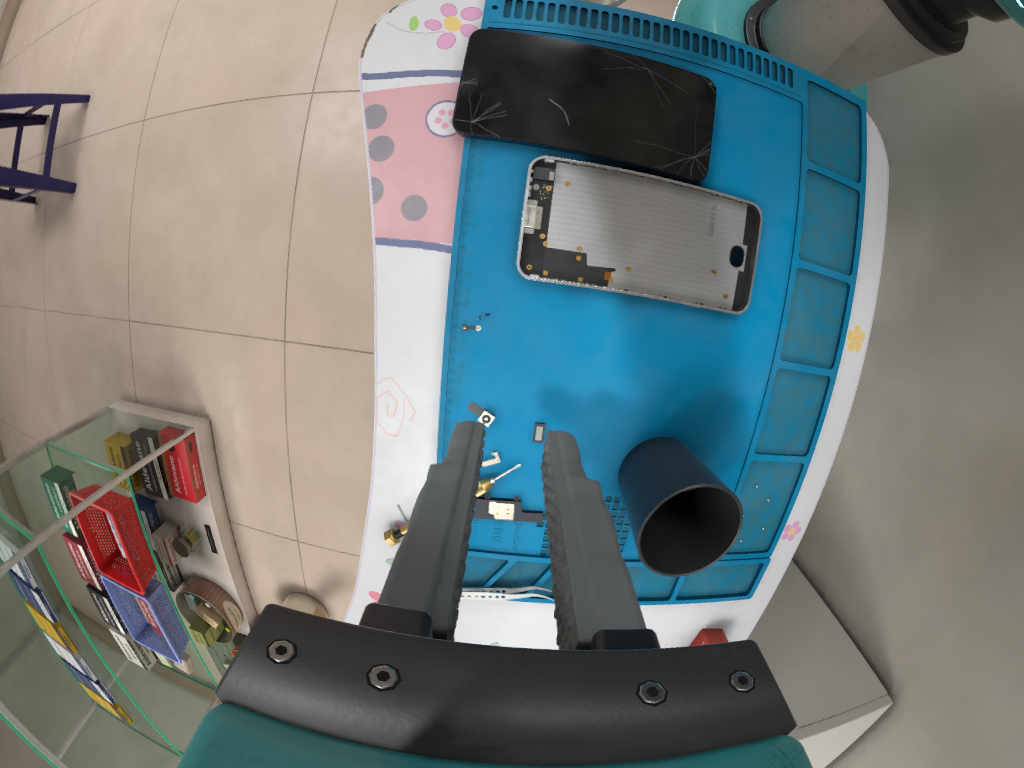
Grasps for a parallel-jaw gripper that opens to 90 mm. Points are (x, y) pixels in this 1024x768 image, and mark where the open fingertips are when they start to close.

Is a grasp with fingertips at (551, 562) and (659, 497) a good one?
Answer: No

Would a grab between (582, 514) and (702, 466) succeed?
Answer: No

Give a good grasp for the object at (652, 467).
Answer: [[616, 541], [733, 468]]

